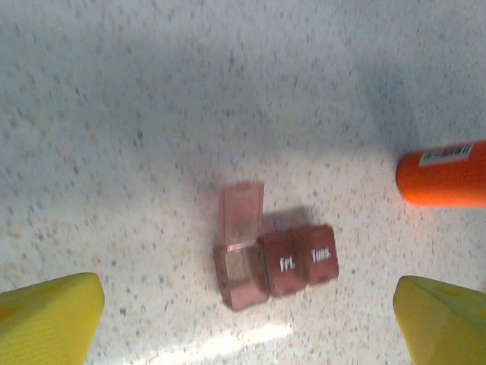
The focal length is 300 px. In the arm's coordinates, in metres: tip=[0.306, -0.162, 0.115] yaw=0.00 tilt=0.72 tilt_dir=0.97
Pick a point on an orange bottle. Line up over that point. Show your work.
Orange bottle: at (441, 176)
Spot straight below the gripper: (175, 252)
Error right in the image ≈ 0.199 m
Error up in the image ≈ 0.052 m
Image right, in the arm's axes = (cos(yaw), sin(yaw)) = (cos(0.00), sin(0.00)) = (1.000, 0.000)
Image up, in the arm's axes = (-sin(yaw), cos(yaw)) = (0.000, 1.000)
Move = error right × image right + error up × image up = 0.199 × (1.000, 0.000) + 0.052 × (0.000, 1.000) = (0.199, 0.052) m
New position = tip + move = (0.306, -0.162) + (0.199, 0.052) = (0.505, -0.110) m
Distance to move = √(0.199² + 0.052²) = 0.206 m
Lined up before moving (within 0.02 m)? 0.206 ≥ 0.02, so no
